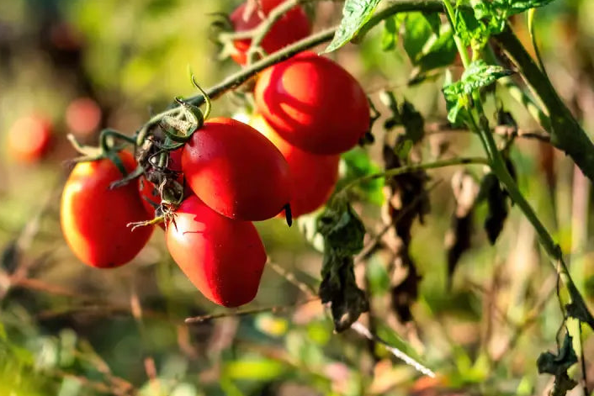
How wide is the ripe red tomato at (313, 103), for grasping purposes? (in cm) Just the number. Answer: 4.6
how long the tomato leaf at (341, 262) in real life
(in cm) Just the number. Answer: 6.6
Please tell me the depth of the tomato leaf at (341, 262) as seen from the camera. (in cm) Just the number. Answer: 60.4
